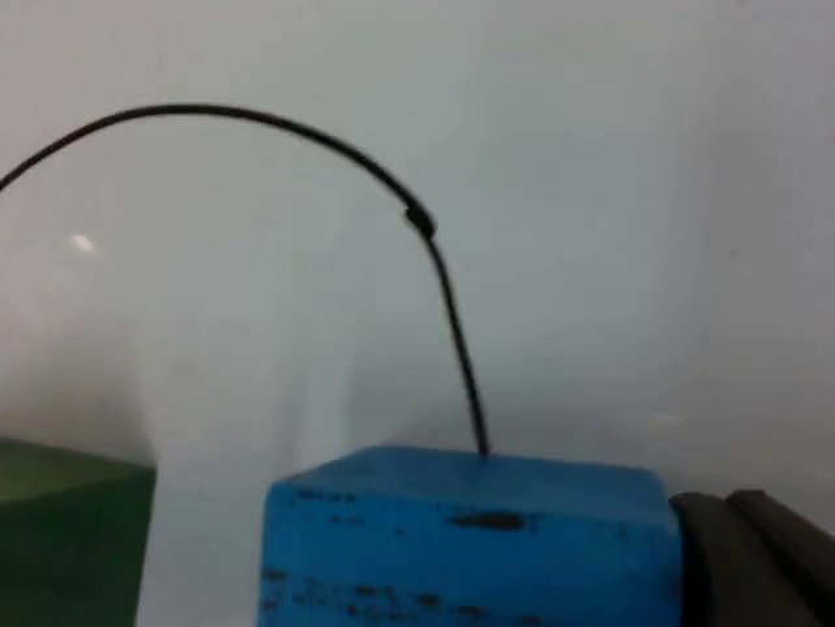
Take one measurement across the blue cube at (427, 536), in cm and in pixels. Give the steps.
Physical size ≈ 5.6 cm
Edge pixels: (262, 536), (680, 536)
Size in pixels = 680 - 262 = 418 px
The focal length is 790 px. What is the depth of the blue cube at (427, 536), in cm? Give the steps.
Depth = focal length × physical size / size in pixels = 790 × 5.6 / 418 = 10.6 cm
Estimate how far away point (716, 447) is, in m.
0.147
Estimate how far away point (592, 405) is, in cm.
15.2
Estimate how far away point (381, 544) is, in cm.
11.0
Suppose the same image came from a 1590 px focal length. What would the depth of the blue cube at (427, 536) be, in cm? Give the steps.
Depth = focal length × physical size / size in pixels = 1590 × 5.6 / 418 = 21.3 cm
